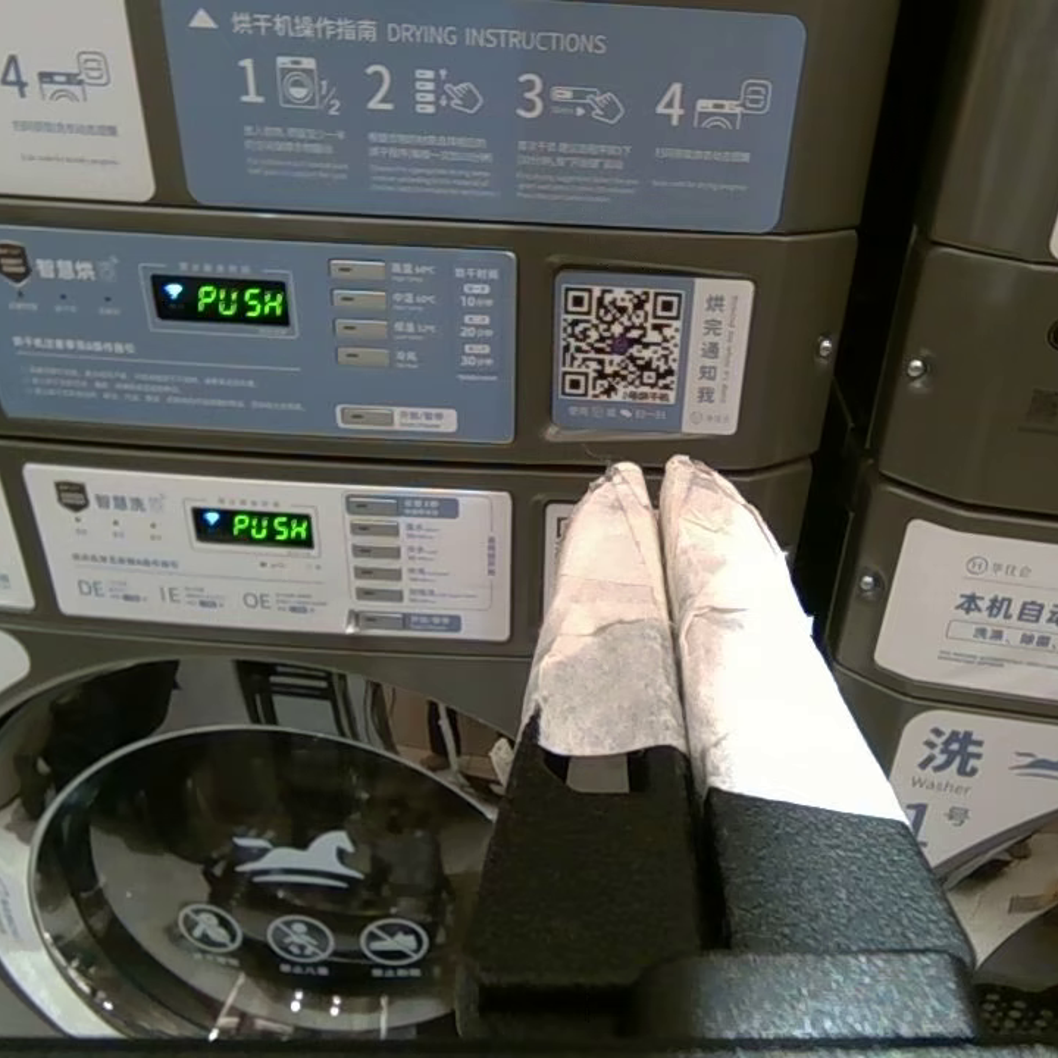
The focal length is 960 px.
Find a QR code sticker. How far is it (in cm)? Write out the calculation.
Position in the image: (622, 321)
Edge pixels: (559, 340), (681, 348)
Span in the image = √((681 - 559)² + (348 - 340)²) = 122 px
Real span ≈ 6.3 cm
Distance = focal length × real span / span in the image = 960 × 6.3 / 122 = 49.6 cm
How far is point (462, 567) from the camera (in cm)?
56.1
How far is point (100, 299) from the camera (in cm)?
48.2
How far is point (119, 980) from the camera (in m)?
0.79
